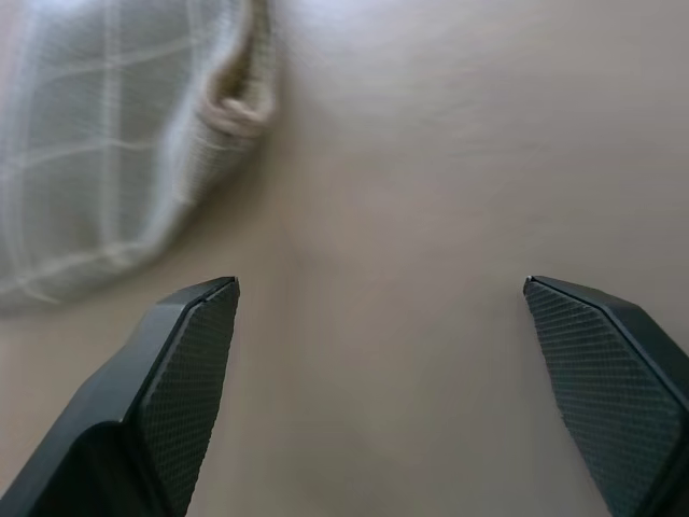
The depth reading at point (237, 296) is 4 in.
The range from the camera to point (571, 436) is 3 in.
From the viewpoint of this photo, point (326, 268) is 5 in away.
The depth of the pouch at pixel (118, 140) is 6 in.
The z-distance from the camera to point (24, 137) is 6 in.
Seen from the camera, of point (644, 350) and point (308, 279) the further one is point (308, 279).
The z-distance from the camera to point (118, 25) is 7 in.
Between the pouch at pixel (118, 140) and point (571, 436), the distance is 6 in.
